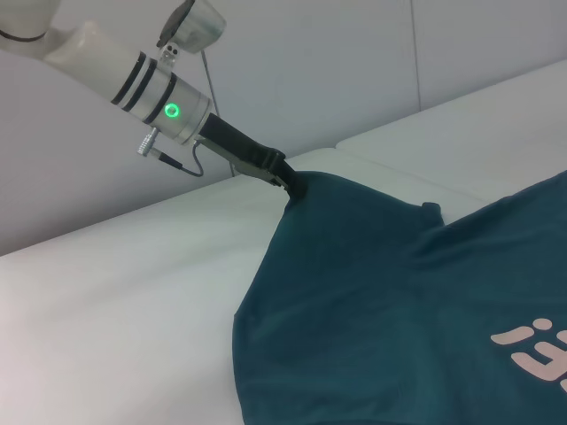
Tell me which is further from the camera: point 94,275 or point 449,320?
point 94,275

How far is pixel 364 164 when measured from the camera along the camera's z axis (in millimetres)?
833

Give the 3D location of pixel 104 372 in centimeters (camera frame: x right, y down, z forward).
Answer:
(-16.5, 14.2, 48.6)

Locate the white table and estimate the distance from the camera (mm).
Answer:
[114,300], 598 mm

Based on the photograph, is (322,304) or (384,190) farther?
(384,190)

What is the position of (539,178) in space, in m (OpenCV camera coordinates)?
(0.309, -0.044, 0.668)

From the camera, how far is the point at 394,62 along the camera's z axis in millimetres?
973

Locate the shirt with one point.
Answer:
[372, 300]

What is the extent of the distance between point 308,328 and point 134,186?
18.86 inches

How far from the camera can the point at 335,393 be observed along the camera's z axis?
404mm

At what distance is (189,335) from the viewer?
51.2cm

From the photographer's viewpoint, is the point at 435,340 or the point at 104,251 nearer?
the point at 435,340

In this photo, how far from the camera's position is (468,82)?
1.058 metres

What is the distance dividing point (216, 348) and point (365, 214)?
0.703 feet

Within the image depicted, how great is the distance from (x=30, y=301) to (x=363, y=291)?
1.292 ft

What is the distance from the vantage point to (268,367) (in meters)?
0.443

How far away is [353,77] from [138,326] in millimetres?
599

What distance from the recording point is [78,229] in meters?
0.814

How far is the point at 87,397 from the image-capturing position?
45.8cm
